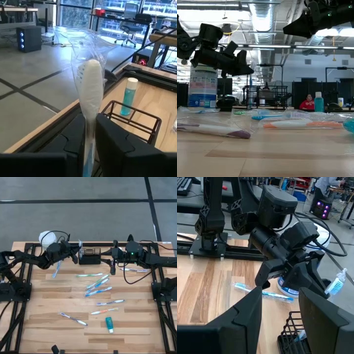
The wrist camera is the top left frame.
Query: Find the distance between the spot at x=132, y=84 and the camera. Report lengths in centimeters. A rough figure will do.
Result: About 36cm.
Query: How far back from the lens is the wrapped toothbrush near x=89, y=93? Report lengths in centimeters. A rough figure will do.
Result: Maybe 9cm.
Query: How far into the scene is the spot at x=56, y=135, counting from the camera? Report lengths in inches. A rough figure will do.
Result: About 12in from the camera.
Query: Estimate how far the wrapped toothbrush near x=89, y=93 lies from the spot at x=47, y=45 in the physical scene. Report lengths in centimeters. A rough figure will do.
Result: Estimated: 430cm.
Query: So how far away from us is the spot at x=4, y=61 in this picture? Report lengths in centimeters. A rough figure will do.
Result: Depth: 286cm.
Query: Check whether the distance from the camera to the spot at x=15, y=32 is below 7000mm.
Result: Yes
